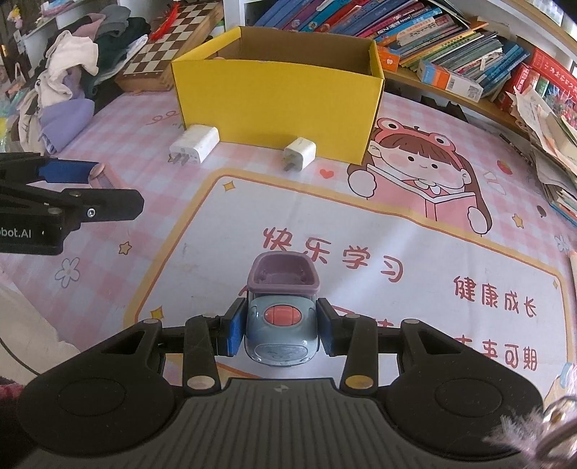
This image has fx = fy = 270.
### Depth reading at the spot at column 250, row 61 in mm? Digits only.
232

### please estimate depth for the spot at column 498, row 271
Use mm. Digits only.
231

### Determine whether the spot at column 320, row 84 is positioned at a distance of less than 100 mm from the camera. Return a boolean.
false

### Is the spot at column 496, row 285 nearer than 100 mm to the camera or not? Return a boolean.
false

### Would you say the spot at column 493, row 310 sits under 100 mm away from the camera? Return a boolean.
false

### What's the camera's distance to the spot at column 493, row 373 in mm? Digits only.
48

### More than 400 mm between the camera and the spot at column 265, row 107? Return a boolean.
false

